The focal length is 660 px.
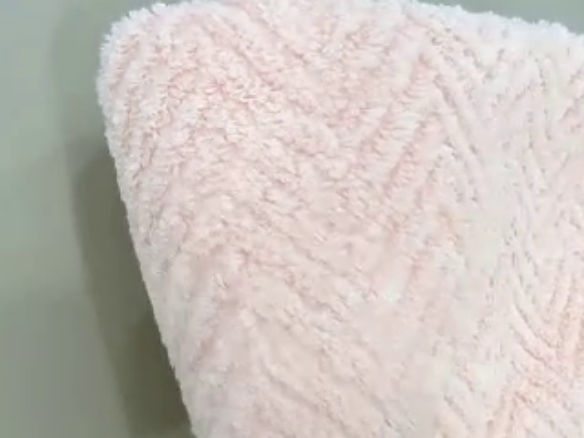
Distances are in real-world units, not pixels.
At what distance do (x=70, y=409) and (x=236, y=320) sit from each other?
68 mm

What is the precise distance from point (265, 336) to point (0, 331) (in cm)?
7.8

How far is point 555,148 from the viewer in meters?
0.188

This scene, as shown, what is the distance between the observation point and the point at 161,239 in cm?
14.4

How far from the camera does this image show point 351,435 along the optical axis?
0.147 metres

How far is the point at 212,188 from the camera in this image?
0.148m

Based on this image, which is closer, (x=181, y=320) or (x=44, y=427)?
(x=181, y=320)

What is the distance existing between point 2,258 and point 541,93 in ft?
0.527

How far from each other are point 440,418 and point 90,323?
0.329 ft

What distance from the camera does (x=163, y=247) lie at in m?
0.144

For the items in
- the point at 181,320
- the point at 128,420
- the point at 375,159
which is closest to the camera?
the point at 181,320

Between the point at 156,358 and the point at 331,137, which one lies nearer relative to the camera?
the point at 331,137

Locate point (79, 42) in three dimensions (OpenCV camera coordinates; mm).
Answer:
(-64, -54, 188)

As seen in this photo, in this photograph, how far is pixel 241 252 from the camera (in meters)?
0.146

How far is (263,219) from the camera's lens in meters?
0.150

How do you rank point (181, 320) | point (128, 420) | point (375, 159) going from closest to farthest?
point (181, 320)
point (375, 159)
point (128, 420)

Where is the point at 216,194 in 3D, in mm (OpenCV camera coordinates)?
(-17, -6, 147)

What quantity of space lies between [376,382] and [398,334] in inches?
0.52

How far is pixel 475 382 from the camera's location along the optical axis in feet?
0.546

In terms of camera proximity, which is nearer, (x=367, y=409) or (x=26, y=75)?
(x=367, y=409)

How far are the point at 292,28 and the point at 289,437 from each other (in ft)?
0.324

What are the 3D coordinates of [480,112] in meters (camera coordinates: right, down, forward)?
(0.051, -0.030, 0.177)

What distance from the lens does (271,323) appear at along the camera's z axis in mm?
145
